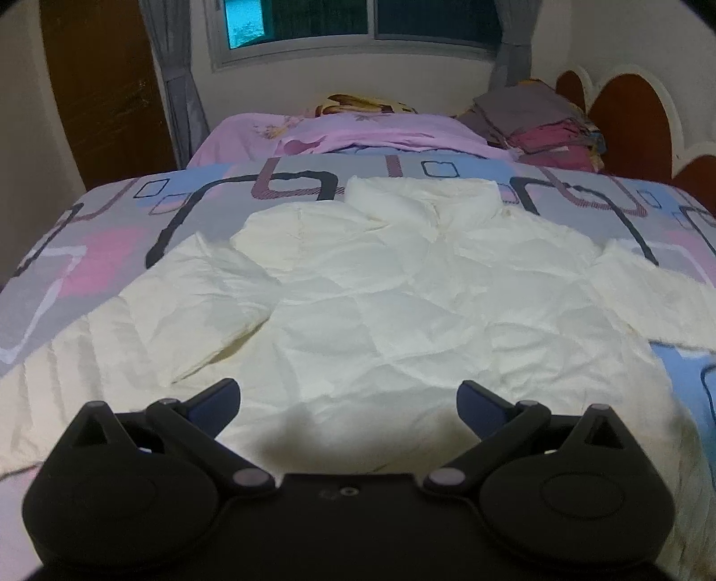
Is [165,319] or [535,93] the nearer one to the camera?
[165,319]

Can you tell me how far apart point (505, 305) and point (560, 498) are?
30.2 centimetres

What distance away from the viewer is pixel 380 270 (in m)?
0.357

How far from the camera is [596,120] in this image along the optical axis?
3.829 feet

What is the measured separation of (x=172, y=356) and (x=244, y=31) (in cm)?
190.2

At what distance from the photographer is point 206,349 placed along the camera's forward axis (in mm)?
270

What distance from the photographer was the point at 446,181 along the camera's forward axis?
44.9cm

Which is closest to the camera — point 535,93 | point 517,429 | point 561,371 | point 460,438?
point 517,429

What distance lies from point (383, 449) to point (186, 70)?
1.951 metres

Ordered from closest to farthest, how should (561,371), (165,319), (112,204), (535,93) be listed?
(561,371)
(165,319)
(112,204)
(535,93)

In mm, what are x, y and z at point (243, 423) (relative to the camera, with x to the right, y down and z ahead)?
(-83, 90, 234)

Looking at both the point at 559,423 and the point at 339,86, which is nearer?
the point at 559,423

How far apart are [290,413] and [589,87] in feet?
6.585

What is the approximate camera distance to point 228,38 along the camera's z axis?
1.304m

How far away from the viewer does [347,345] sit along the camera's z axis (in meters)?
0.293

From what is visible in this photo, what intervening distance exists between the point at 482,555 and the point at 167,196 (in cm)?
65.5

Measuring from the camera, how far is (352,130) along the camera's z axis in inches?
29.03

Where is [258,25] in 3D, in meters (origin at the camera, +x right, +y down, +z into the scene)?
(-0.514, -1.527, 1.281)

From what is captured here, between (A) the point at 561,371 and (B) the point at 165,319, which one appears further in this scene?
(B) the point at 165,319

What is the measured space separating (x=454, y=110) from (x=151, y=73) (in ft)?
5.845

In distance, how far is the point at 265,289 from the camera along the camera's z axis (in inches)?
12.98

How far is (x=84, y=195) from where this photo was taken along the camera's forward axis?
1.888 ft

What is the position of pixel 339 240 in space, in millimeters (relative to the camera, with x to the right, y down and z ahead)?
(-15, -75, 382)
